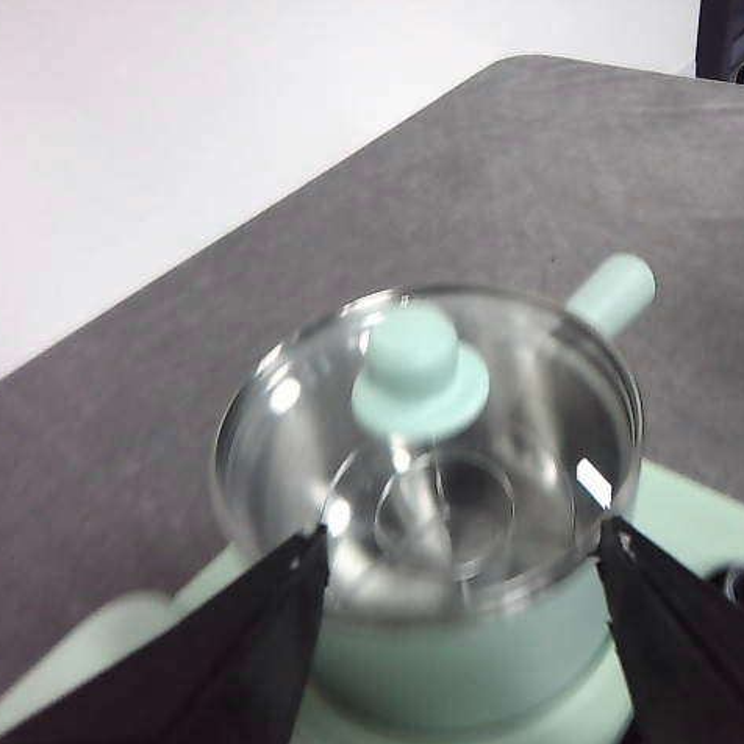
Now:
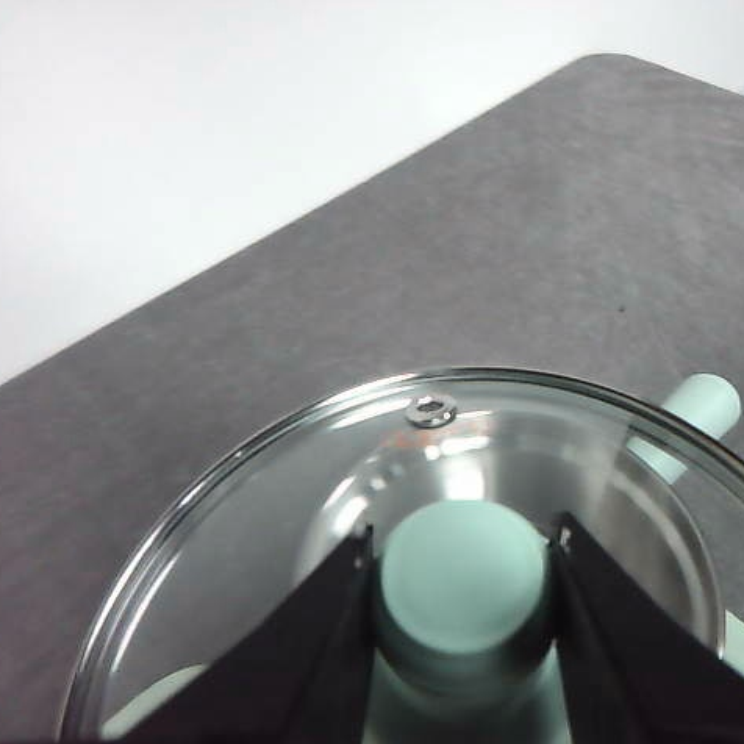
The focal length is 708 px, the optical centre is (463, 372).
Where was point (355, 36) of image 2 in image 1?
[265, 48]
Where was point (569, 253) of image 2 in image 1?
[498, 221]
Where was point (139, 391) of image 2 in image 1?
[87, 396]
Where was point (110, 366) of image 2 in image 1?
[57, 379]
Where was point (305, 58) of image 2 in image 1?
[218, 71]
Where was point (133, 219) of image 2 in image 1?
[66, 236]
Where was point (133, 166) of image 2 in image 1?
[60, 183]
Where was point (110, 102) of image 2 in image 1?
[29, 120]
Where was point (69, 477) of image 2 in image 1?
[21, 481]
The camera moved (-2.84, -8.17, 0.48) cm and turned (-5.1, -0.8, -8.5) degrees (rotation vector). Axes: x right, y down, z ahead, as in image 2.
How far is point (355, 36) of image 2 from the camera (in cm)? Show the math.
Match in image 1: (265, 48)
Lens distortion: small
Without the rotation = (265, 48) rotated by (5.1, 0.8, 8.5) degrees = (323, -57)
Disparity in y = -57 - 36 = -93 px
Pixels from centre = -57 - 372 = -429 px
Depth = (focal length · move down - pixels from centre · move ahead) / disparity = (708 · (-8.17) - (-429) · 0.48) / (-93) = (-5784.36 - (-205.92)) / (-93) = -5578.44 / (-93) = 60.0 cm
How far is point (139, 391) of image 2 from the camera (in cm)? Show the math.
Match in image 1: (87, 396)
Lens distortion: small
Without the rotation = (87, 396) rotated by (5.1, 0.8, 8.5) degrees = (103, 278)
Disparity in y = 278 - 391 = -113 px
Pixels from centre = 278 - 372 = -94 px
Depth = (focal length · move down - pixels from centre · move ahead) / disparity = (708 · (-8.17) - (-94) · 0.48) / (-113) = (-5784.36 - (-45.12)) / (-113) = -5739.24 / (-113) = 50.8 cm
